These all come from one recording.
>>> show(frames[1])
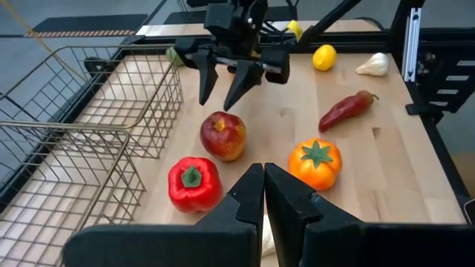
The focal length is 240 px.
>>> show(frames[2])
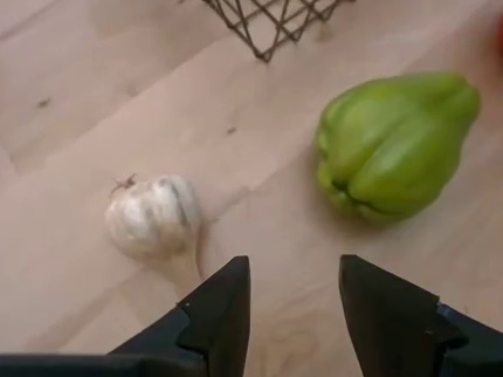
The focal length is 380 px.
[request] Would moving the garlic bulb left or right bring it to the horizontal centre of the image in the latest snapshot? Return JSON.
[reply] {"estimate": "right"}
